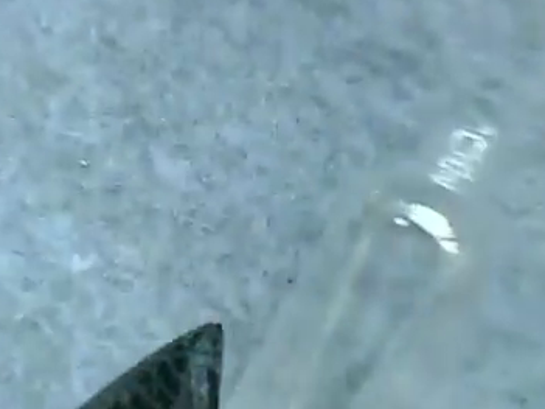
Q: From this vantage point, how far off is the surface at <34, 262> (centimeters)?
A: About 20.2 cm.
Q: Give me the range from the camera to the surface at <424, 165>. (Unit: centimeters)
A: About 18.5 cm.
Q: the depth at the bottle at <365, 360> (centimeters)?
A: About 18.2 cm.
